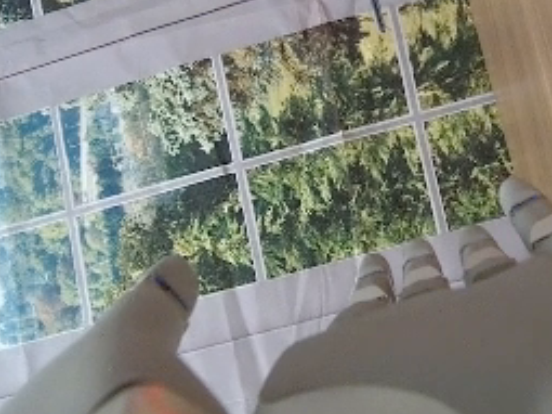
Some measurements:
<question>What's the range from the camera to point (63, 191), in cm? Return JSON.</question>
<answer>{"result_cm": 58.2}</answer>
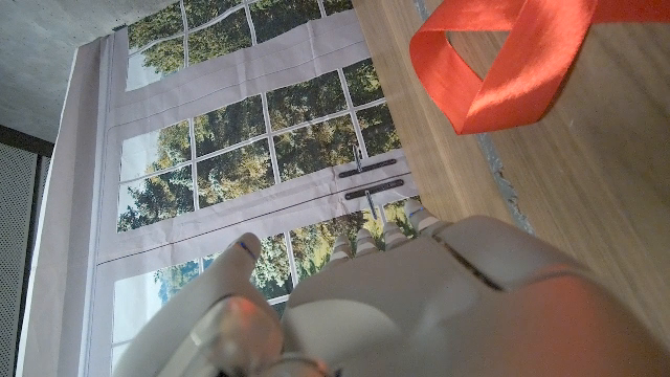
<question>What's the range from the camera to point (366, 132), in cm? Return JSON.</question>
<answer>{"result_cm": 51.9}</answer>
